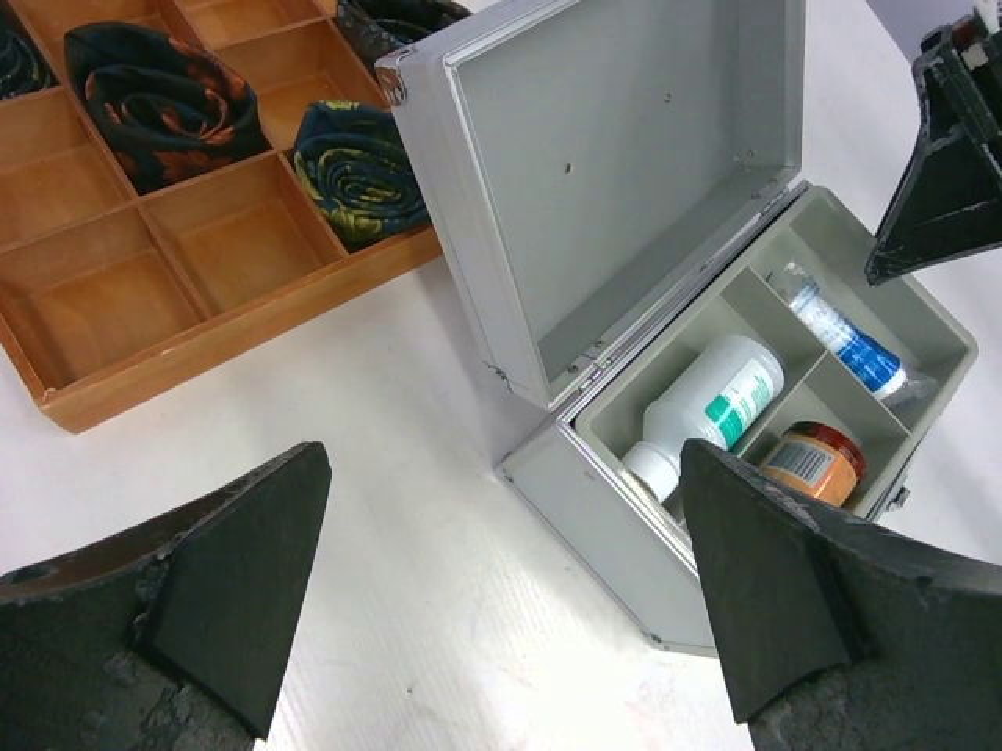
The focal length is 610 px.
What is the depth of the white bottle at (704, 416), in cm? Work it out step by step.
True size: about 4.3 cm
Opposite edges: (672, 385), (733, 444)
Size in the image = sqrt((733 - 672)^2 + (444 - 385)^2) = 85 px
Depth = focal length * true size / size in the image = 610 * 4.3 / 85 = 30.9 cm
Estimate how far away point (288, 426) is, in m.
0.37
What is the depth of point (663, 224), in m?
0.36
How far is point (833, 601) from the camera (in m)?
0.08
